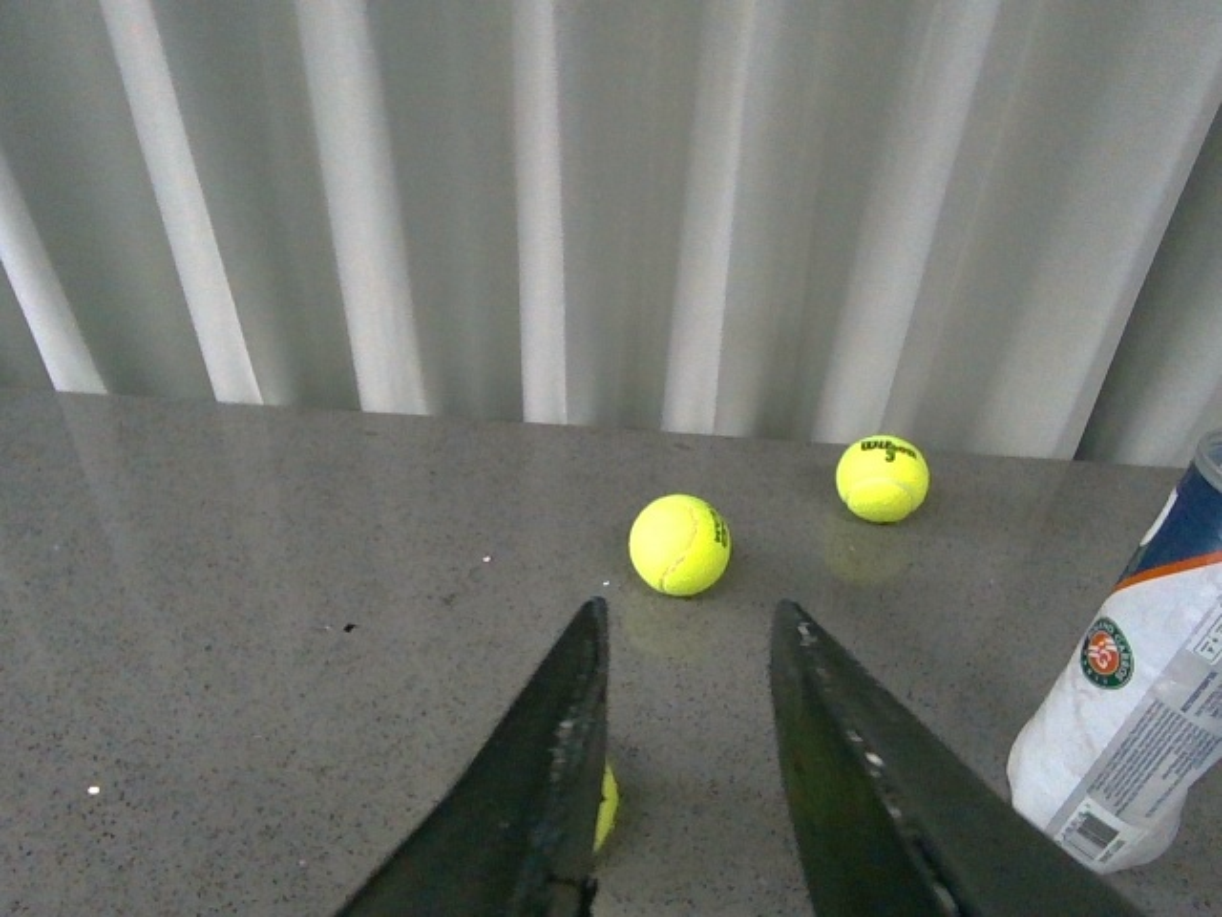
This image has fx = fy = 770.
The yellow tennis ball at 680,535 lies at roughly 19.2 inches from the camera.
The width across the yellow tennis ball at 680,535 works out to 2.6 inches.
